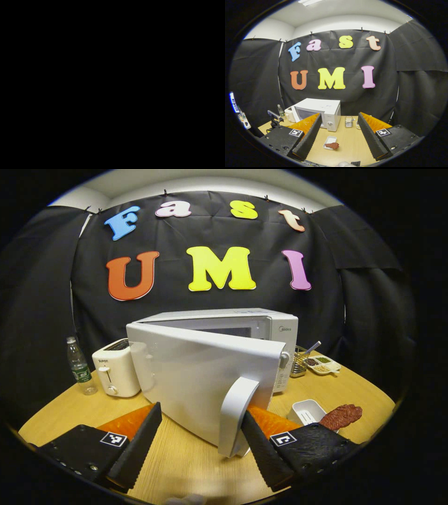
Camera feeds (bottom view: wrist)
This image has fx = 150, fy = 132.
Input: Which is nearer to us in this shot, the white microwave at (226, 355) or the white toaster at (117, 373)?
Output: white microwave
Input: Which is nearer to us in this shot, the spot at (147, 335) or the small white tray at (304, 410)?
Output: spot at (147, 335)
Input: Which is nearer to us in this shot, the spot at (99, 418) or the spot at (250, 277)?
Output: spot at (99, 418)
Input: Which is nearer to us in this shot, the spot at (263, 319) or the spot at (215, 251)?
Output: spot at (263, 319)
